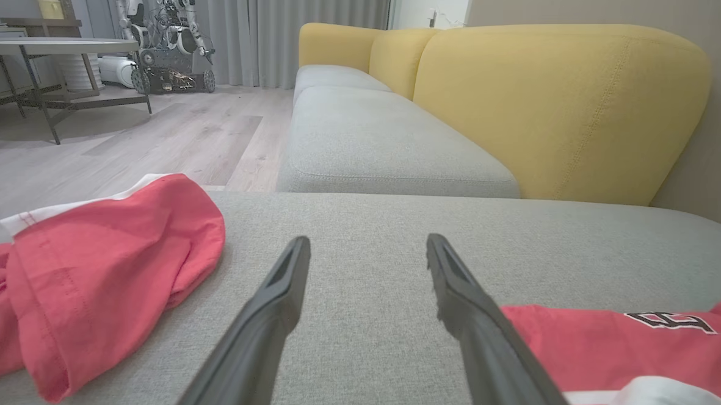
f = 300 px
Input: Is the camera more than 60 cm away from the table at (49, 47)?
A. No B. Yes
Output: B. Yes
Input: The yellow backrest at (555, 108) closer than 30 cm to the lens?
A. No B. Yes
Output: A. No
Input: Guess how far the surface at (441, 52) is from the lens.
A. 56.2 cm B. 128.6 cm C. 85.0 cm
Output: B. 128.6 cm
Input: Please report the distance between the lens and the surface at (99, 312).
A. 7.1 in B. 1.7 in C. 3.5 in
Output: A. 7.1 in
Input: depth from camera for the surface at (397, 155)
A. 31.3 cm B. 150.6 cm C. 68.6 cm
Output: C. 68.6 cm
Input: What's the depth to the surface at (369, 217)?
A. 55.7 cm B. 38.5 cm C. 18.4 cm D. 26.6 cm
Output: B. 38.5 cm
